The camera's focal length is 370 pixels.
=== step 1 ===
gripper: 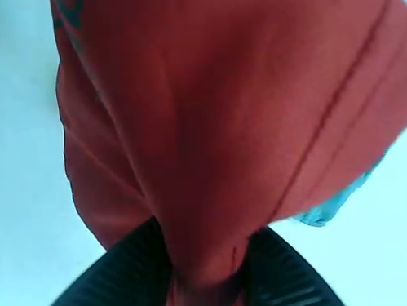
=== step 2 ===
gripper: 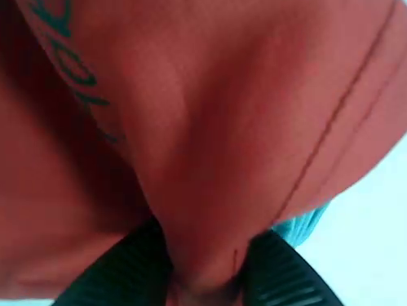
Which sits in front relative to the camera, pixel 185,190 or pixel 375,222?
pixel 185,190
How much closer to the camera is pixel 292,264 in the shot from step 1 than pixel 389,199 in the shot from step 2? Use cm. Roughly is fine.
10 cm
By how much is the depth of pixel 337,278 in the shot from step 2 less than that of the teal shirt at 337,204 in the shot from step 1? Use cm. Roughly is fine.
7 cm
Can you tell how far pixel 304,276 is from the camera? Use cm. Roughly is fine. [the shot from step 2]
about 9 cm
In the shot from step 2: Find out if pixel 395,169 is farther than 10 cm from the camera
yep
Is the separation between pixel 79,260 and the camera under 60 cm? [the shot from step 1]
yep
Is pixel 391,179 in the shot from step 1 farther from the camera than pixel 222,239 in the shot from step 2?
yep
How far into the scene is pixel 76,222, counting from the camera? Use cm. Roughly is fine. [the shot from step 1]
about 25 cm
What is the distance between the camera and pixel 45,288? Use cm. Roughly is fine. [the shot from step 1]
about 25 cm
